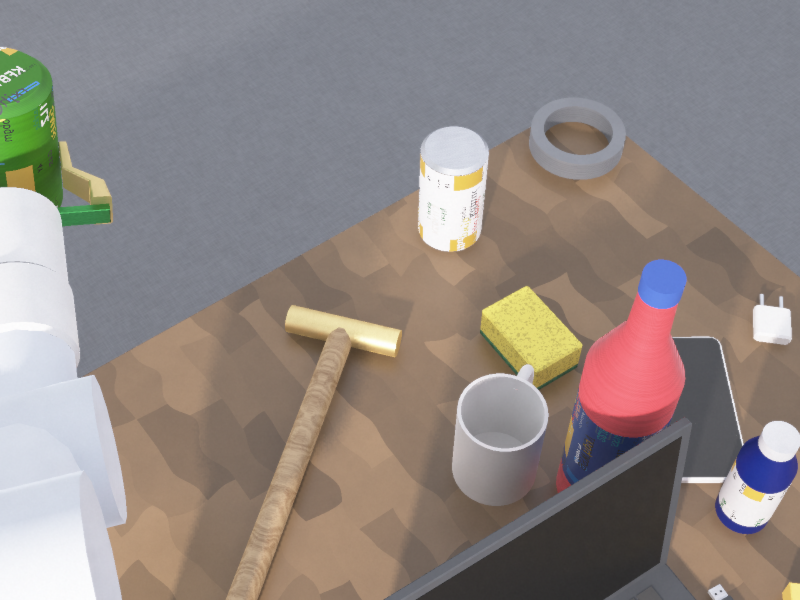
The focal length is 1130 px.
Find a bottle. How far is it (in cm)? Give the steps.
Pixel: (759, 478)
Edge pixels: (734, 462), (785, 490)
Apparent size = sqrt((785 - 734)^2 + (490 - 462)^2) = 58 px
True size: about 4.5 cm
Distance from the camera = focal length * true size / apparent size = 1130 * 4.5 / 58 = 87.7 cm
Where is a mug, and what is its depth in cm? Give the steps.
Pixel: (499, 425)
Edge pixels: (494, 505), (506, 374)
Apparent size = sqrt((506 - 494)^2 + (505 - 374)^2) = 132 px
True size: about 11.9 cm
Distance from the camera = focal length * true size / apparent size = 1130 * 11.9 / 132 = 101.9 cm
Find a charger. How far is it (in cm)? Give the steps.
Pixel: (772, 323)
Edge pixels: (753, 319), (790, 319)
Apparent size = 790 - 753 = 37 px
True size: about 3.6 cm
Distance from the camera = focal length * true size / apparent size = 1130 * 3.6 / 37 = 109.9 cm
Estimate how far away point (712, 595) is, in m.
0.94
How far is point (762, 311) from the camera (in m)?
1.11
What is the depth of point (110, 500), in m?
0.58
